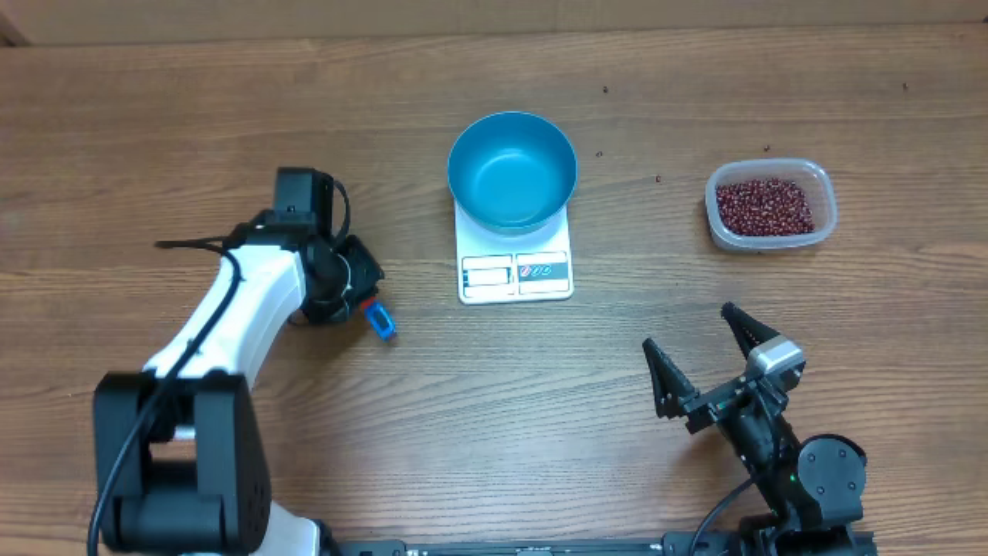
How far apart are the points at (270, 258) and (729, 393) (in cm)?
43.9
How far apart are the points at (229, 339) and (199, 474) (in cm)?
9.6
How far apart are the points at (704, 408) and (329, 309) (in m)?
0.417
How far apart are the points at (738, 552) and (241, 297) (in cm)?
53.6
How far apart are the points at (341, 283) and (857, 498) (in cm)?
52.6
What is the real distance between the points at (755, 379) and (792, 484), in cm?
15.0
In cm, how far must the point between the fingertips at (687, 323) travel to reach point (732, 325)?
5.3
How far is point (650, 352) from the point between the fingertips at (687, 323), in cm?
5.4
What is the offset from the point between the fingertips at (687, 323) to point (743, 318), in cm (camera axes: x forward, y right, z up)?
-1.1, 5.4, 0.5
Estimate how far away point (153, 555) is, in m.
0.455
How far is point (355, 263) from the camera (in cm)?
80.1
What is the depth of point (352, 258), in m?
0.803
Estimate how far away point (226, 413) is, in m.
0.434
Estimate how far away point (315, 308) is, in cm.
80.2
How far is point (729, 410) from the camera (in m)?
0.670
